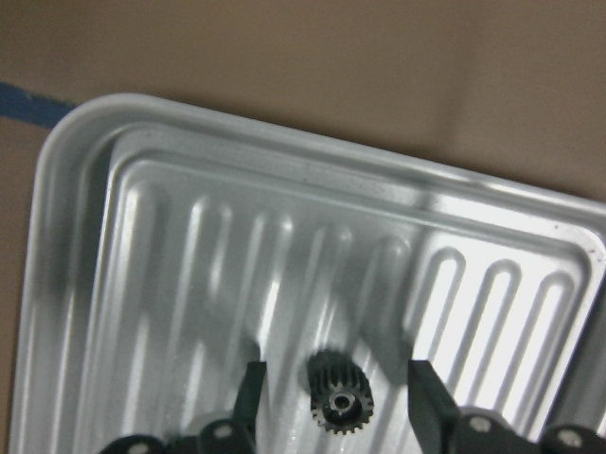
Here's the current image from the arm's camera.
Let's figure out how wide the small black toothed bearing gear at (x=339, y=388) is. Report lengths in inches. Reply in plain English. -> The width of the small black toothed bearing gear at (x=339, y=388) is 0.8 inches.
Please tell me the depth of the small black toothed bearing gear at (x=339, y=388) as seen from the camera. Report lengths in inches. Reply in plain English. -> The z-distance from the camera to the small black toothed bearing gear at (x=339, y=388) is 5.6 inches.
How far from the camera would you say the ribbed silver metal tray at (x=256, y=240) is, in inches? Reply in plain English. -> The range from the camera to the ribbed silver metal tray at (x=256, y=240) is 5.6 inches.
